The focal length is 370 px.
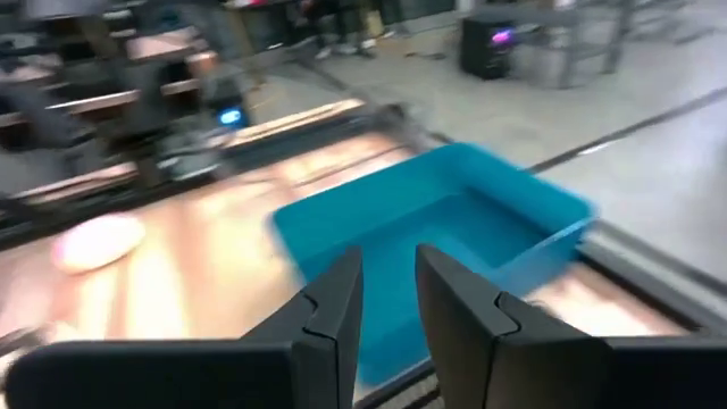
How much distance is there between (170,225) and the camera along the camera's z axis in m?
0.486

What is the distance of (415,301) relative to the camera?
0.338 metres

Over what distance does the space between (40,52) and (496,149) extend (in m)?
2.224

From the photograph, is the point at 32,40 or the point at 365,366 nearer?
the point at 365,366

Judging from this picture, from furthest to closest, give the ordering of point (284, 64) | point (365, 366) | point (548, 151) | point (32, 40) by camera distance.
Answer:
point (284, 64), point (548, 151), point (32, 40), point (365, 366)

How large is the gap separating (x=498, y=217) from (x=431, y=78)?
3.303m

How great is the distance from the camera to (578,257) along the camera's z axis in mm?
352

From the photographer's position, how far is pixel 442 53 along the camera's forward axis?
13.397 ft

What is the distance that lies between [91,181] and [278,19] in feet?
13.290

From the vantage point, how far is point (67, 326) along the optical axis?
0.360m

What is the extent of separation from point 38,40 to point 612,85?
136.04 inches

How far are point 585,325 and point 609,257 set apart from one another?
0.075 metres

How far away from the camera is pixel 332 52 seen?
183.75 inches

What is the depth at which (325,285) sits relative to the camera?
0.077 metres

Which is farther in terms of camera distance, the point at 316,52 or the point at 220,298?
the point at 316,52

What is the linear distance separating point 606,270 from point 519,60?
3481mm

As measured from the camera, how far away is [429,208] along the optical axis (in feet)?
1.480

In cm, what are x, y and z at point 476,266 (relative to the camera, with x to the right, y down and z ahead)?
(11.3, 6.4, 36.4)

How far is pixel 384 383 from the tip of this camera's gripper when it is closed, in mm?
203

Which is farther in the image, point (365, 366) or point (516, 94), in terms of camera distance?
point (516, 94)

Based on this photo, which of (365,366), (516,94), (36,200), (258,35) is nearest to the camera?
(365,366)

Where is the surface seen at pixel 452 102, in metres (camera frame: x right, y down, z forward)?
(0.720, -0.789, 2.943)

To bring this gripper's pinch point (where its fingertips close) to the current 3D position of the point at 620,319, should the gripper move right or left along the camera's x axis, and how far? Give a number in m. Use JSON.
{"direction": "right", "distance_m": 0.203}

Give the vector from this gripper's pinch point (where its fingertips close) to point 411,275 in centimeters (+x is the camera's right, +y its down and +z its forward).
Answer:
(3.8, 5.5, 25.6)

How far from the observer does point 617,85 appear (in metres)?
2.831

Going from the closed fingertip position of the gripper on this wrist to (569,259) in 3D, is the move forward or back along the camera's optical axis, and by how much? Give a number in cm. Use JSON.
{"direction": "forward", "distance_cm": 22.5}

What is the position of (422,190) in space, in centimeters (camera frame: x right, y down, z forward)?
(7.2, -1.4, 45.0)
